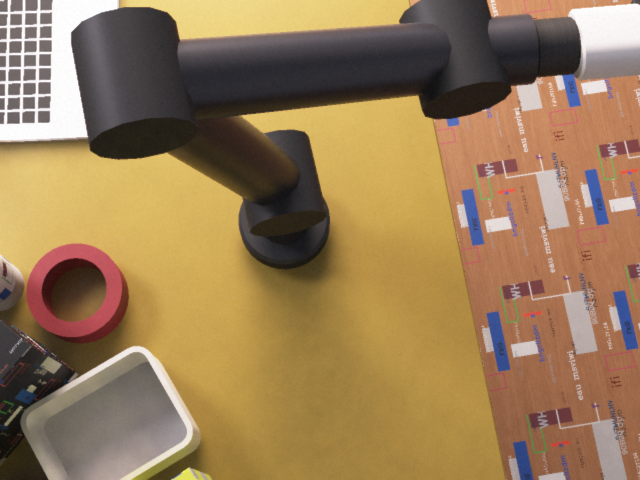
Operator: Calculate the distance from point (158,15) to the bin at (112,422). A rough figure will do.
Robot: ~2 ft
Operator: Give me the range from the camera to the bin at (112,422). A rough figure will do.
Robot: ~4 ft
Operator: Along the viewing direction, how far away is point (158,15)? A rough figure will do.
Robot: ~3 ft
Operator: Let me know the depth of point (185,111). A rough figure will do.
Robot: ~3 ft
Operator: camera to point (70,369) distance pls
A rough figure will do.
Robot: ~4 ft
